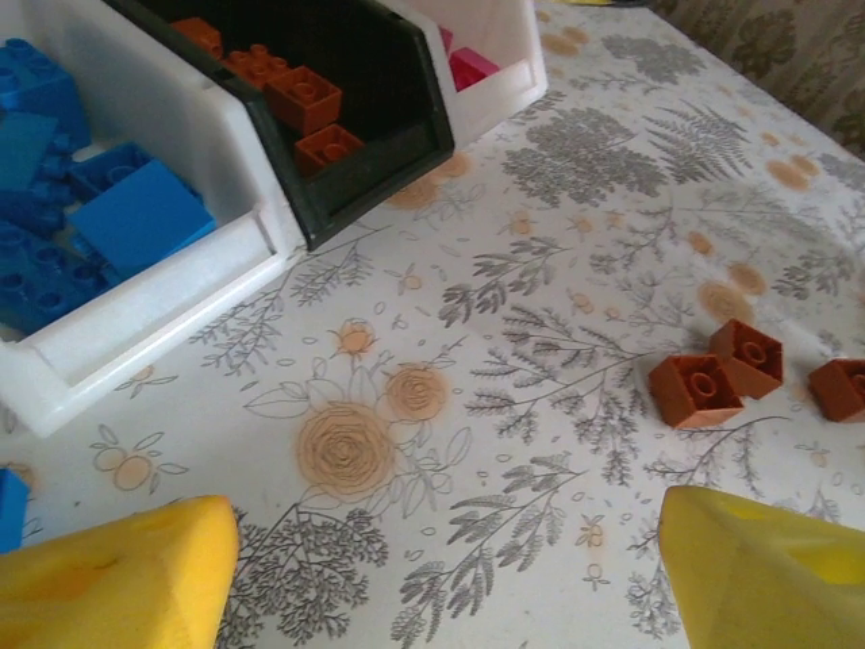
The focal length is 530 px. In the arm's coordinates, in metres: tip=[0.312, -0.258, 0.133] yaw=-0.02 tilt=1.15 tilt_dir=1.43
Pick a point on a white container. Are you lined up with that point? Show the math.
White container: at (145, 95)
Spot straight below the gripper: (361, 628)
Error right in the picture ~ -0.118 m
Error up in the picture ~ 0.184 m
Picture right, in the arm's axes = (cos(yaw), sin(yaw)) = (cos(-0.02), sin(-0.02)) = (1.000, -0.020)
Picture up, in the arm's axes = (-sin(yaw), cos(yaw)) = (0.020, 1.000)
Move = error right * picture right + error up * picture up = -0.118 * (1.000, -0.020) + 0.184 * (0.020, 1.000) = (-0.114, 0.186) m
Goal = tip + move = (0.312, -0.258) + (-0.114, 0.186) = (0.198, -0.072) m
Length of the move = sqrt((-0.114)**2 + 0.186**2) = 0.218 m
Lined up (within 0.02 m)? 0.218 >= 0.02, so no
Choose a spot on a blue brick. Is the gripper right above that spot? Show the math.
Blue brick: at (34, 145)
Spot straight below the gripper: (361, 628)
Error right in the picture ~ -0.159 m
Error up in the picture ~ 0.166 m
Picture right, in the arm's axes = (cos(yaw), sin(yaw)) = (cos(-0.02), sin(-0.02)) = (1.000, -0.020)
Picture up, in the arm's axes = (-sin(yaw), cos(yaw)) = (0.020, 1.000)
Move = error right * picture right + error up * picture up = -0.159 * (1.000, -0.020) + 0.166 * (0.020, 1.000) = (-0.156, 0.169) m
Goal = tip + move = (0.312, -0.258) + (-0.156, 0.169) = (0.156, -0.089) m
Length of the move = sqrt((-0.156)**2 + 0.169**2) = 0.230 m
Lined up (within 0.02 m)? 0.230 >= 0.02, so no
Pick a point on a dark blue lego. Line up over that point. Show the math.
Dark blue lego: at (46, 283)
Spot straight below the gripper: (361, 628)
Error right in the picture ~ -0.134 m
Error up in the picture ~ 0.106 m
Picture right, in the arm's axes = (cos(yaw), sin(yaw)) = (cos(-0.02), sin(-0.02)) = (1.000, -0.020)
Picture up, in the arm's axes = (-sin(yaw), cos(yaw)) = (0.020, 1.000)
Move = error right * picture right + error up * picture up = -0.134 * (1.000, -0.020) + 0.106 * (0.020, 1.000) = (-0.132, 0.109) m
Goal = tip + move = (0.312, -0.258) + (-0.132, 0.109) = (0.180, -0.149) m
Length of the move = sqrt((-0.132)**2 + 0.109**2) = 0.171 m
Lined up before the move (within 0.02 m)? 0.171 >= 0.02, so no
